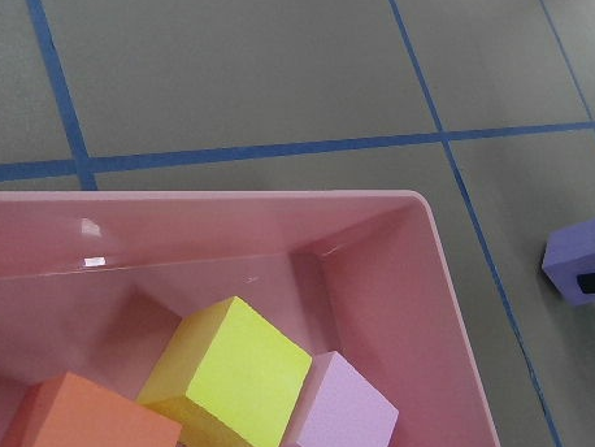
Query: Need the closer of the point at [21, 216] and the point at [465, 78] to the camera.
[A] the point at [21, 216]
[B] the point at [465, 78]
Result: A
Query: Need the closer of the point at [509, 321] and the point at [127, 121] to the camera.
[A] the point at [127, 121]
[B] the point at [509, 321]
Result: A
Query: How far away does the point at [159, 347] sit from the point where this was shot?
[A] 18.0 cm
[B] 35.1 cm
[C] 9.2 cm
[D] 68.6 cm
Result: B
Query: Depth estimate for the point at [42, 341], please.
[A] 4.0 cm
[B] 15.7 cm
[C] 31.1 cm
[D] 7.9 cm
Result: C
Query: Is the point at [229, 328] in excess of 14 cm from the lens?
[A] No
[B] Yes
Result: B
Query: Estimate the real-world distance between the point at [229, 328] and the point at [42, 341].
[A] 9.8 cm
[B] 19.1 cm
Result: A
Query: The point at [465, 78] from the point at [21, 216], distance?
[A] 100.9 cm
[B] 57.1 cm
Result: B
